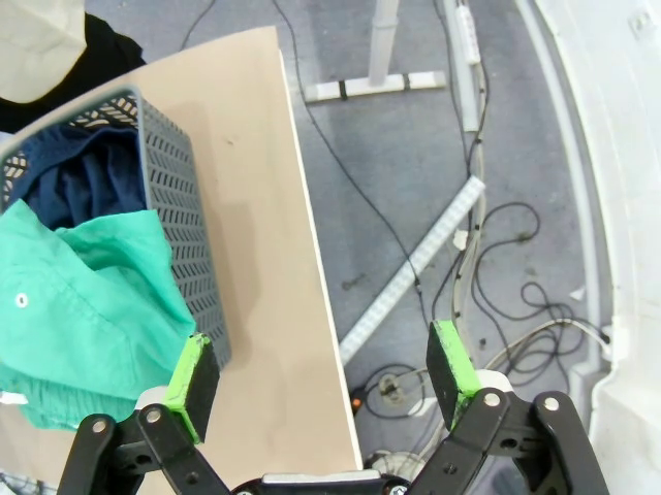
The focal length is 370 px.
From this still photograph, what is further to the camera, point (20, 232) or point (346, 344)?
point (346, 344)

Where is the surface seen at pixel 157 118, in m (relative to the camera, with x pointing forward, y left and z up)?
(0.307, 0.161, 0.128)

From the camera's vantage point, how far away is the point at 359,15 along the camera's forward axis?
124.6 cm

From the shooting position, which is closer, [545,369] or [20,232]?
[20,232]

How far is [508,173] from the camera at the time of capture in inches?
48.69

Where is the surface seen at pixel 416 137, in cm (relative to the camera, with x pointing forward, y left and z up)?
(124.7, -29.6, 41.4)

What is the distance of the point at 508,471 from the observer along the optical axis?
1.212 metres

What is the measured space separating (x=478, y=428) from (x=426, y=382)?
1.325 meters

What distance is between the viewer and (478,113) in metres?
1.231

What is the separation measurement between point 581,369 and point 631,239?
0.561 metres

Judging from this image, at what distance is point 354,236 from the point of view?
1274 millimetres

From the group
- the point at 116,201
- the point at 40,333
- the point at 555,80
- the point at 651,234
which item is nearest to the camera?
the point at 40,333

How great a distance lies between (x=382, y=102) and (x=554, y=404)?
1302mm

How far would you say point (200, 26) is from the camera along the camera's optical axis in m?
1.283

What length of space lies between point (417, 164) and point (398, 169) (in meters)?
0.072

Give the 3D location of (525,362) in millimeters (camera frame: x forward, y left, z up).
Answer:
(1248, -725, -398)

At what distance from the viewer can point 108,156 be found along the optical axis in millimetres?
286

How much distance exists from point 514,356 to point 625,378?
46.4cm

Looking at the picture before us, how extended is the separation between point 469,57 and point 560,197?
620 millimetres

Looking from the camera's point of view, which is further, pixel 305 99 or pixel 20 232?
pixel 305 99

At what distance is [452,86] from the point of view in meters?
1.230

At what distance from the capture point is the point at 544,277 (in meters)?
1.237

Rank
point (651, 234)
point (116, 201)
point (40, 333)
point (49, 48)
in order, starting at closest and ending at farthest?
point (40, 333), point (116, 201), point (49, 48), point (651, 234)
